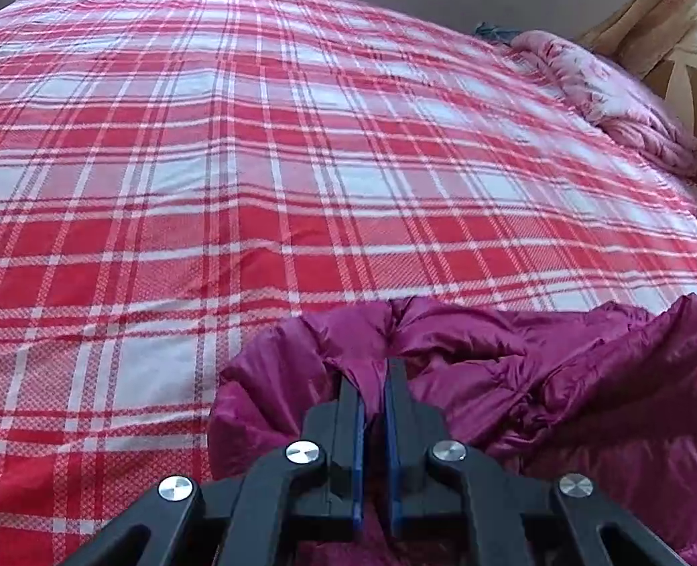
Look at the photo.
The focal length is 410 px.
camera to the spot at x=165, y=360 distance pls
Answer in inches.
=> 8.1 inches
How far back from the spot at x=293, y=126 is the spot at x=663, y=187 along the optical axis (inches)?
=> 12.1 inches
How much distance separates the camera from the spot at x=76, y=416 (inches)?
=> 6.6 inches
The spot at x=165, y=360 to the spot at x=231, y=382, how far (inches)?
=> 2.5 inches
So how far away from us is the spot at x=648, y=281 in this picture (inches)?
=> 15.9 inches
